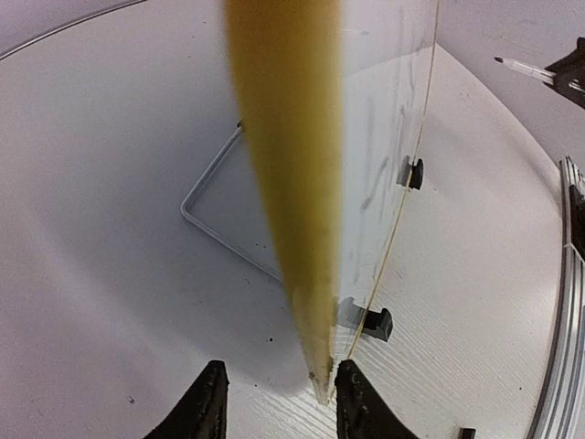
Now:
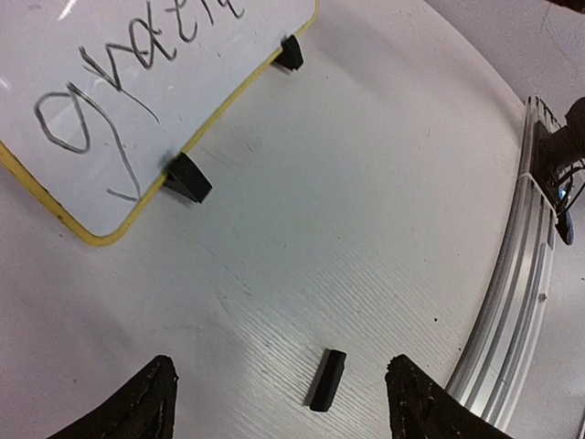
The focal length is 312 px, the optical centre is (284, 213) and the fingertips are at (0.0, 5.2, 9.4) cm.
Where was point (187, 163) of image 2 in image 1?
[385, 314]
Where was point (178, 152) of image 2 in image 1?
[369, 303]
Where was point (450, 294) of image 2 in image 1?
[527, 365]
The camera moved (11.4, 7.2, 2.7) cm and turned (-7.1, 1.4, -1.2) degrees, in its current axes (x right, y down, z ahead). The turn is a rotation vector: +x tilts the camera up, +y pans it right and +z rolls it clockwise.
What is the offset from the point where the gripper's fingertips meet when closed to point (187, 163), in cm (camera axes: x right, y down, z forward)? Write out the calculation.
In image 1: (385, 314)
Lens distortion: small
Without the rotation = (385, 314) rotated by (7.1, -1.4, 1.2) degrees = (372, 274)
Parallax in x = 372 - 187 = 185 px
Pixels from centre = 372 - 284 = 88 px
Depth = (focal length * move right - pixels from centre * move ahead) / parallax = (312 * 11.4 - 88 * 2.7) / 185 = (3556.8 - 237.6) / 185 = 3319.2 / 185 = 17.9 cm
Right of the camera ≈ -5.8 cm
Down from the camera ≈ -3.0 cm
From the fingertips = (right, down, depth) - fingertips = (-5.8, -3.0, 17.9) - (0.0, 5.2, 9.4) = (-5.8, -8.2, 8.5) cm
Between the fingers? no
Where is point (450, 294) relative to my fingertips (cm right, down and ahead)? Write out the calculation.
In image 1: (527, 365)
Lens distortion: too large to triangulate
Depth by eye ≈ 24.1 cm
Right of the camera ≈ 14.5 cm
Down from the camera ≈ 7.0 cm
From the fingertips = (right, down, depth) - fingertips = (14.5, 7.0, 24.1) - (0.0, 5.2, 9.4) = (14.5, 1.8, 14.7) cm
Between the fingers? no
